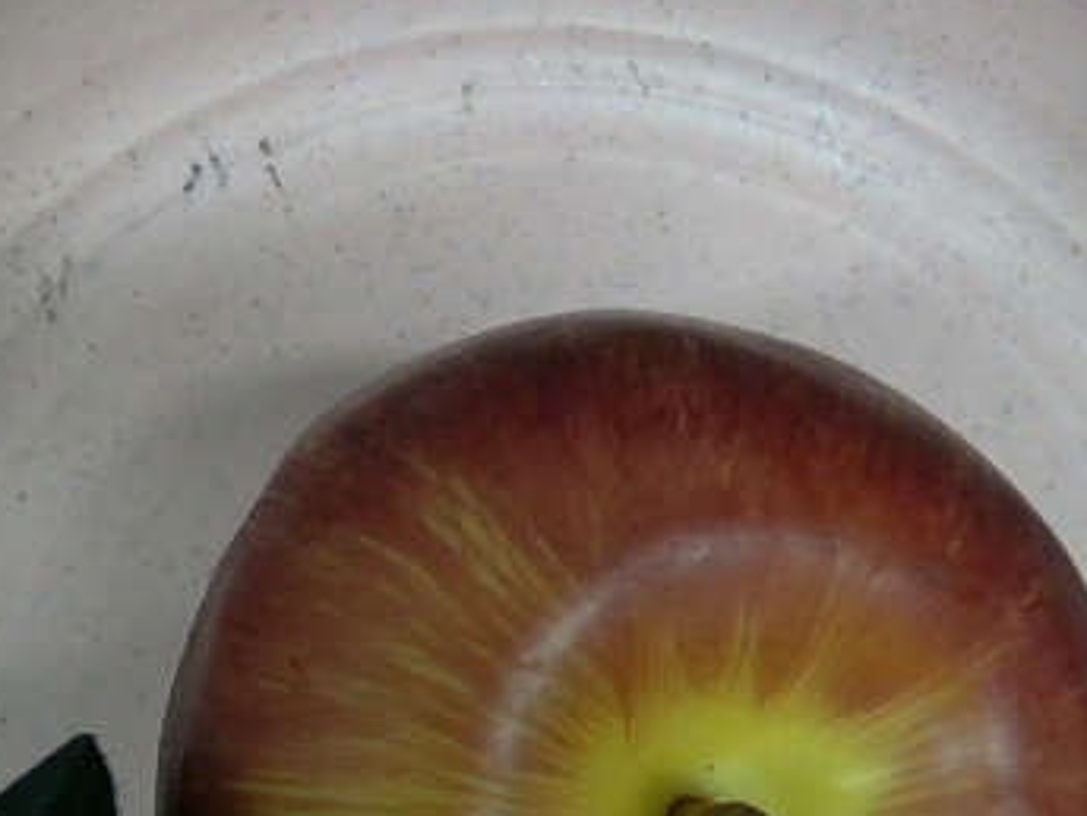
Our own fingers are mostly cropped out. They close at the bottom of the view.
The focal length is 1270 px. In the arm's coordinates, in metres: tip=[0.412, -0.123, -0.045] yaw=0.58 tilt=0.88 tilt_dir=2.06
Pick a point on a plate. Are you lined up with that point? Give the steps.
Plate: at (336, 99)
Going straight down, the gripper lands at: (612, 789)
Error right in the picture ≈ -0.027 m
Error up in the picture ≈ 0.088 m
Picture right, in the arm's axes = (cos(yaw), sin(yaw)) = (cos(0.58), sin(0.58)) = (0.836, 0.548)
Picture up, in the arm's axes = (-sin(yaw), cos(yaw)) = (-0.548, 0.836)
Move = error right × picture right + error up × picture up = -0.027 × (0.836, 0.548) + 0.088 × (-0.548, 0.836) = (-0.071, 0.059) m
Goal = tip + move = (0.412, -0.123) + (-0.071, 0.059) = (0.341, -0.064) m
Length of the move = √((-0.071)² + 0.059²) = 0.092 m
Lined up (within 0.02 m)? 0.092 ≥ 0.02, so no
